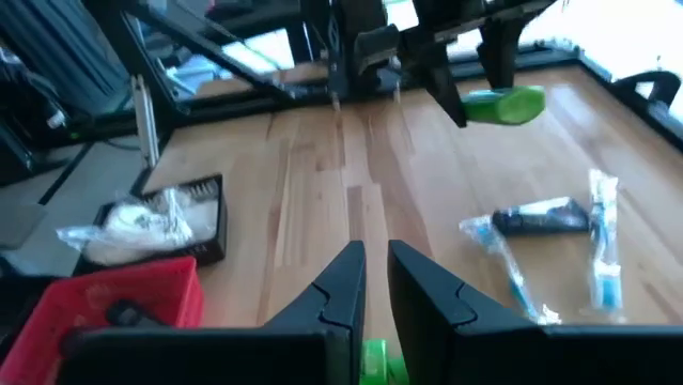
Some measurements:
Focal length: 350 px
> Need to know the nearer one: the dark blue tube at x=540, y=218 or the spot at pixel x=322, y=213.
For the dark blue tube at x=540, y=218 versus the spot at pixel x=322, y=213, closer to the camera is the dark blue tube at x=540, y=218.
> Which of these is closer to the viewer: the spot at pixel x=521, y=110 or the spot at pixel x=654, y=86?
Between the spot at pixel x=521, y=110 and the spot at pixel x=654, y=86, the one closer to the camera is the spot at pixel x=521, y=110.
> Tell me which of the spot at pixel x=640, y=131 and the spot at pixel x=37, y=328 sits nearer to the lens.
Comparing how far the spot at pixel x=640, y=131 and the spot at pixel x=37, y=328 are from the camera, the nearer is the spot at pixel x=37, y=328.
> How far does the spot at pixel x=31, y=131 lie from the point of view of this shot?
The spot at pixel x=31, y=131 is at a depth of 64.1 centimetres.
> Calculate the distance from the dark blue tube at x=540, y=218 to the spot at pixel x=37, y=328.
The Euclidean distance from the dark blue tube at x=540, y=218 to the spot at pixel x=37, y=328 measures 49.6 centimetres.
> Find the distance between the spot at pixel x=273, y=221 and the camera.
The range from the camera to the spot at pixel x=273, y=221 is 43.5 centimetres.
